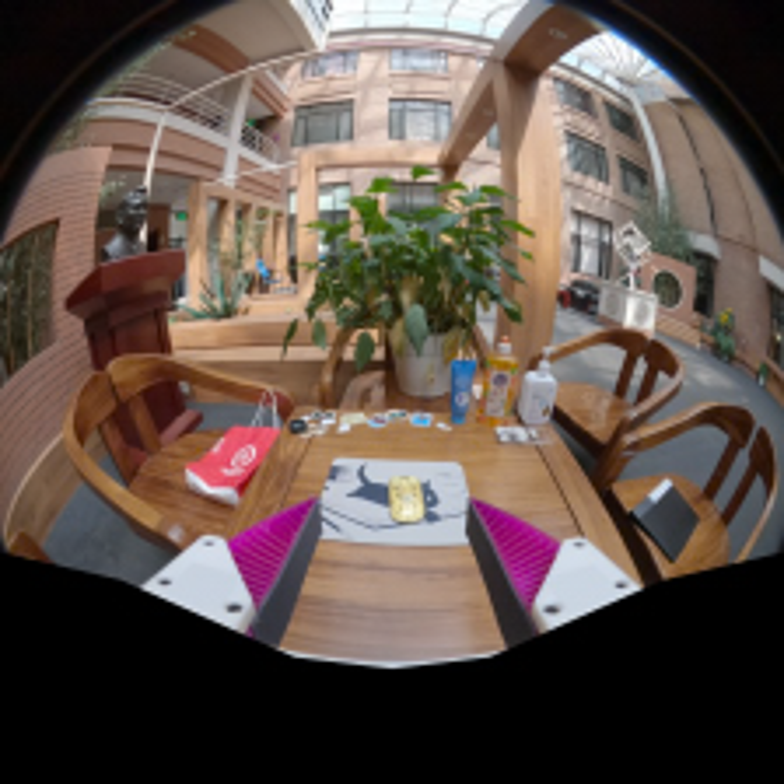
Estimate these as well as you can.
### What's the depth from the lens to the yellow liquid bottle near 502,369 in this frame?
67.3 centimetres

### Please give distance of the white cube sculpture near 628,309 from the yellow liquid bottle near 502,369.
552.5 centimetres

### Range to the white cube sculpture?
416.3 centimetres

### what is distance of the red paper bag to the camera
71.8 centimetres

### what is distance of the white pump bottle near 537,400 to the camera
70.4 centimetres

